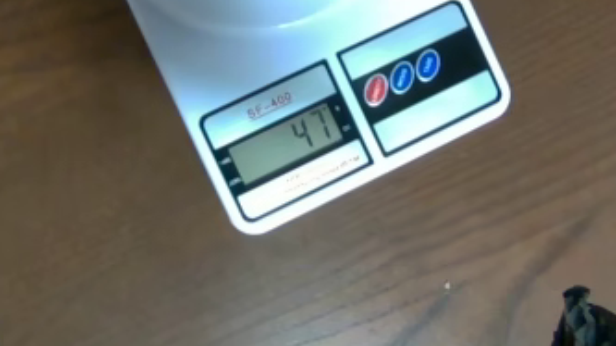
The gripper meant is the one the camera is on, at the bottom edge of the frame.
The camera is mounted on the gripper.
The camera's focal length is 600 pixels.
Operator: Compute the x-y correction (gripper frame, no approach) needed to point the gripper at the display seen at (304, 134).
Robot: 14 mm to the right, 58 mm down
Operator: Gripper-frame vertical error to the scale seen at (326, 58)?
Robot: 26 mm down
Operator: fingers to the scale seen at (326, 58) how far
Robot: ~206 mm
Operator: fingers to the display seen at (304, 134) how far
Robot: ~195 mm
